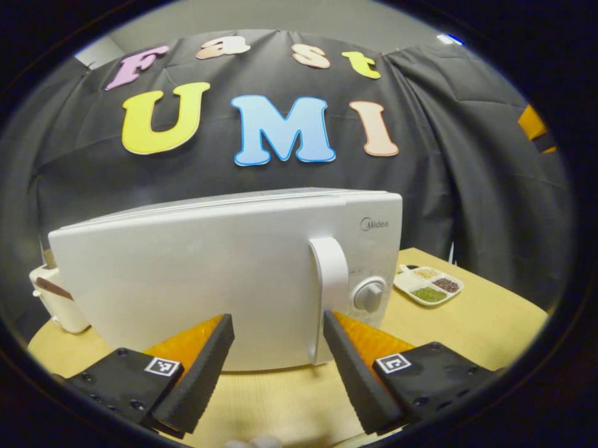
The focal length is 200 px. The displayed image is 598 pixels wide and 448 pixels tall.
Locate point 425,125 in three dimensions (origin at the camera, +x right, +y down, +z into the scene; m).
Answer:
(0.687, -0.586, 0.772)

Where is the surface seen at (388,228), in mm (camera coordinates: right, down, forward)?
(92, 5, 191)

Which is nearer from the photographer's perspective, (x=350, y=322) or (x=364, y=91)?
(x=350, y=322)

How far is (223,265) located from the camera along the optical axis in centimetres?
15.0

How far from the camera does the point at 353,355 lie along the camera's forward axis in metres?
0.083

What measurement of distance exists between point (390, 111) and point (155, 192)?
106.0 centimetres

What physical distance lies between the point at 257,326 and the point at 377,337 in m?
0.119

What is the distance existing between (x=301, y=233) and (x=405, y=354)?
12.6 centimetres

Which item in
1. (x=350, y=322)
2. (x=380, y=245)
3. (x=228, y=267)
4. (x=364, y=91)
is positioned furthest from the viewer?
(x=364, y=91)

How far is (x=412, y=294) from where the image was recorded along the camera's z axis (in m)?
0.380

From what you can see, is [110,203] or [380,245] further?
[110,203]

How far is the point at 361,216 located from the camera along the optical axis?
0.178m

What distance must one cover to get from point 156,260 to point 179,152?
0.547m

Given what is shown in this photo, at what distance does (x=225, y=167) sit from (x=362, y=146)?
0.527 meters

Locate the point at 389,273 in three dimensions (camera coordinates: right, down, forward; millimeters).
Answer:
(106, 64, 208)

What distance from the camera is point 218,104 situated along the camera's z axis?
1.796ft

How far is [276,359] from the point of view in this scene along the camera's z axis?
0.612 feet

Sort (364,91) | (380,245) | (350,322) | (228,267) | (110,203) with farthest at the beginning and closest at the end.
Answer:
(364,91) > (110,203) > (380,245) > (228,267) > (350,322)

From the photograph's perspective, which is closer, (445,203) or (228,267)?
(228,267)

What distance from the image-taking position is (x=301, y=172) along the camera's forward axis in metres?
0.658

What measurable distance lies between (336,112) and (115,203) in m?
0.898

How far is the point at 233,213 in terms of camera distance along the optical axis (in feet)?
0.476

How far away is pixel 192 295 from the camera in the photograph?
148mm
